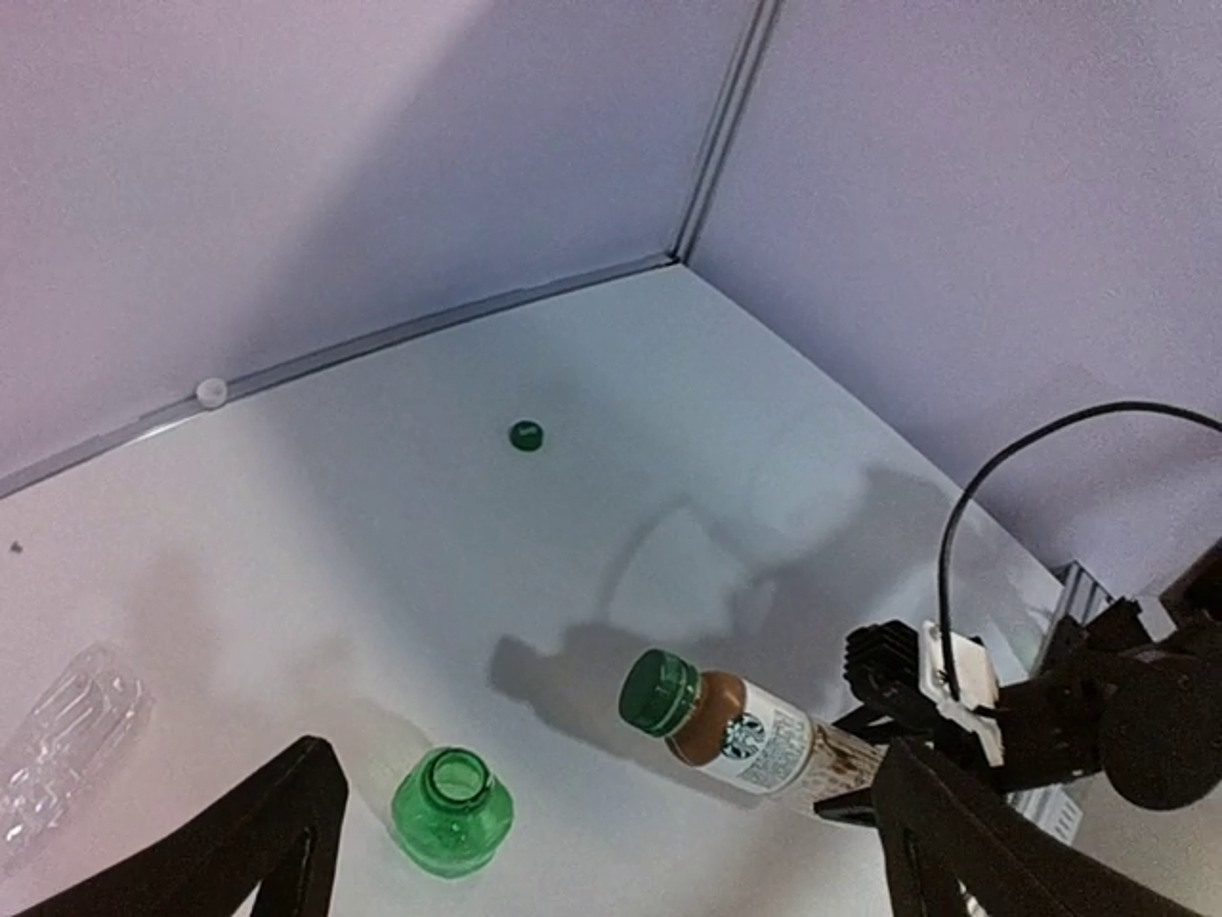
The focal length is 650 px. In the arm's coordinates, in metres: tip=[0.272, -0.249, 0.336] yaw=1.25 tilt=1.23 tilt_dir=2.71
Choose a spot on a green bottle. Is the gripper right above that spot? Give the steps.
Green bottle: at (451, 810)
Spot straight below the gripper: (442, 906)
Gap right in the picture ≈ -0.010 m
Gap up in the picture ≈ 0.034 m
Picture right, in the arm's axes = (cos(yaw), sin(yaw)) = (cos(1.25), sin(1.25)) = (0.315, 0.949)
Picture up, in the arm's axes = (-sin(yaw), cos(yaw)) = (-0.949, 0.315)
Move = gap right · picture right + gap up · picture up = -0.010 · (0.315, 0.949) + 0.034 · (-0.949, 0.315) = (-0.035, 0.001) m
New position = tip + move = (0.272, -0.249) + (-0.035, 0.001) = (0.237, -0.248) m
Distance to move = √((-0.035)² + 0.001²) = 0.035 m
Lined up (within 0.02 m)? 0.035 ≥ 0.02, so no
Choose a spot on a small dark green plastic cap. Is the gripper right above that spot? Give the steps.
Small dark green plastic cap: at (659, 692)
Spot straight below the gripper: (442, 906)
Gap right in the picture ≈ 0.078 m
Gap up in the picture ≈ 0.095 m
Picture right, in the arm's axes = (cos(yaw), sin(yaw)) = (cos(1.25), sin(1.25)) = (0.315, 0.949)
Picture up, in the arm's axes = (-sin(yaw), cos(yaw)) = (-0.949, 0.315)
Move = gap right · picture right + gap up · picture up = 0.078 · (0.315, 0.949) + 0.095 · (-0.949, 0.315) = (-0.066, 0.104) m
New position = tip + move = (0.272, -0.249) + (-0.066, 0.104) = (0.206, -0.145) m
Distance to move = √((-0.066)² + 0.104²) = 0.123 m
Lined up (within 0.02 m)? 0.123 ≥ 0.02, so no
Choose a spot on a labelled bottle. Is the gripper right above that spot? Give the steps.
Labelled bottle: at (722, 725)
Spot straight below the gripper: (442, 906)
Gap right in the picture ≈ 0.109 m
Gap up in the picture ≈ 0.081 m
Picture right, in the arm's axes = (cos(yaw), sin(yaw)) = (cos(1.25), sin(1.25)) = (0.315, 0.949)
Picture up, in the arm's axes = (-sin(yaw), cos(yaw)) = (-0.949, 0.315)
Move = gap right · picture right + gap up · picture up = 0.109 · (0.315, 0.949) + 0.081 · (-0.949, 0.315) = (-0.043, 0.129) m
New position = tip + move = (0.272, -0.249) + (-0.043, 0.129) = (0.229, -0.120) m
Distance to move = √((-0.043)² + 0.129²) = 0.136 m
Lined up (within 0.02 m)? 0.136 ≥ 0.02, so no
